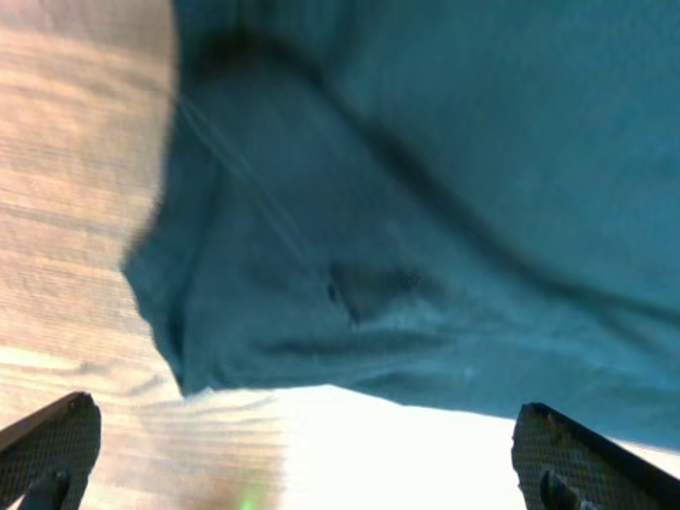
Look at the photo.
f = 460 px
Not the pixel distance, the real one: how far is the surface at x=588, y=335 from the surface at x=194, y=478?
around 0.246 m
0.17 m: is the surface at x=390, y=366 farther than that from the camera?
yes
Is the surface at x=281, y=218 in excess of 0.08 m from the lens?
yes
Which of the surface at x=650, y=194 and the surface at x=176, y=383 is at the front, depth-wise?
the surface at x=650, y=194
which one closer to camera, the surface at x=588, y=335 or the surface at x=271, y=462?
the surface at x=588, y=335
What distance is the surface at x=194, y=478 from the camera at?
around 0.292 m
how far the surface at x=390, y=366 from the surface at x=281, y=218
around 0.094 m
